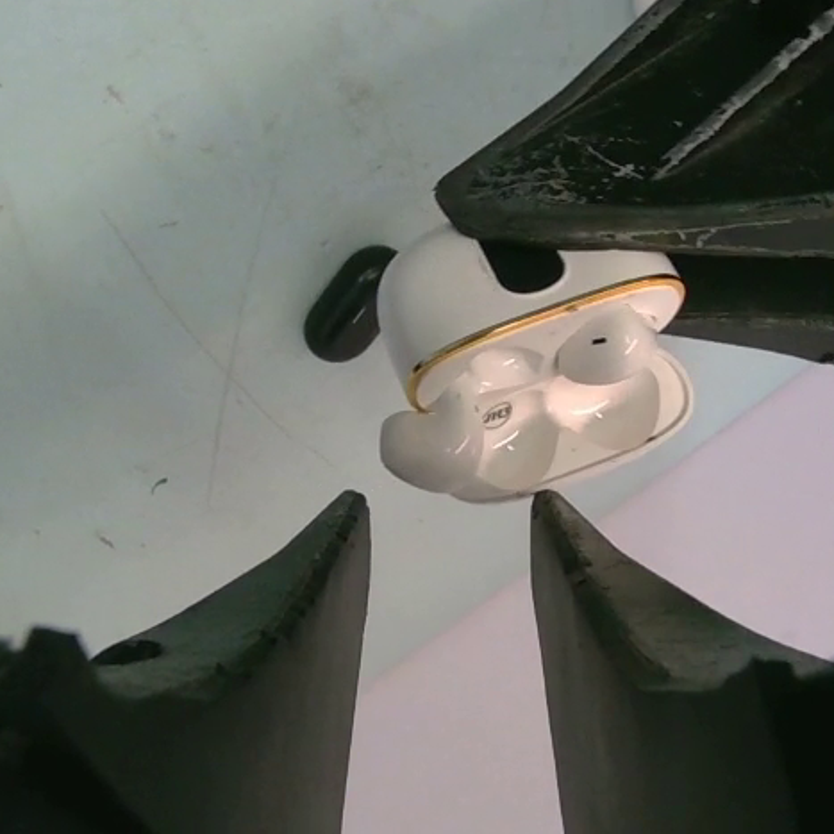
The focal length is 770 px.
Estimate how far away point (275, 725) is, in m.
0.07
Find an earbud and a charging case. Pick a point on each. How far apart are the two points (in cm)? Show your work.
Earbud: at (608, 350), depth ≈ 13.5 cm
Charging case: at (502, 316), depth ≈ 12.9 cm
Offset across the image ≈ 2.0 cm
Depth offset = 13.5 - 12.9 = 0.6 cm
Straight-line distance = √(offset across the image² + depth offset²) = √(2.0² + 0.6²) = 2.1 cm
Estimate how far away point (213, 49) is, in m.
0.28
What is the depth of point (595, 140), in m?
0.14
